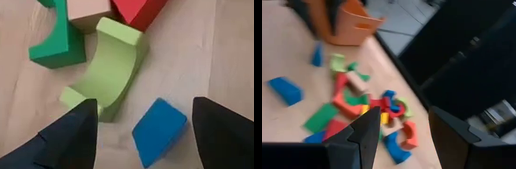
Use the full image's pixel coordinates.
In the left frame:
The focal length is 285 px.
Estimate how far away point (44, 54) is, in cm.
18.6
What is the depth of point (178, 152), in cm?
17.8
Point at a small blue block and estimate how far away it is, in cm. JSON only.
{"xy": [158, 129], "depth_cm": 15.9}
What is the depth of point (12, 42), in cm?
22.9
